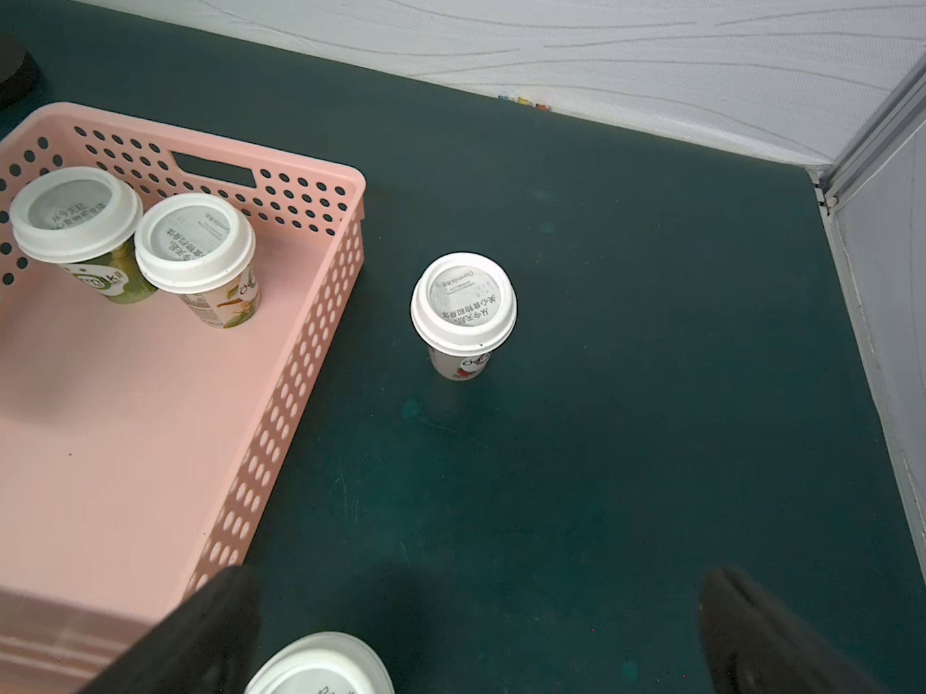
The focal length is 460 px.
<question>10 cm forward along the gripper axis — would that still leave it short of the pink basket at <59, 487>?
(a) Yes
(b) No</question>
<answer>(a)</answer>
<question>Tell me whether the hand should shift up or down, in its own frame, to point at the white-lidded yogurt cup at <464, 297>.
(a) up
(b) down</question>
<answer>(b)</answer>
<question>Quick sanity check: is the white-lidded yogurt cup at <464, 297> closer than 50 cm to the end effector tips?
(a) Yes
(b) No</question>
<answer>(a)</answer>
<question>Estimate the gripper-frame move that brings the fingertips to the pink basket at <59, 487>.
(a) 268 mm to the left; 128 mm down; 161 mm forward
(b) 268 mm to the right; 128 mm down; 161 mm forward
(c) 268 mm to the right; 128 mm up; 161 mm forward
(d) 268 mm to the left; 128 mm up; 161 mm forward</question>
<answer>(a)</answer>
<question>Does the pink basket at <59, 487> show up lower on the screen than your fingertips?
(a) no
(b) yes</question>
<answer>(a)</answer>
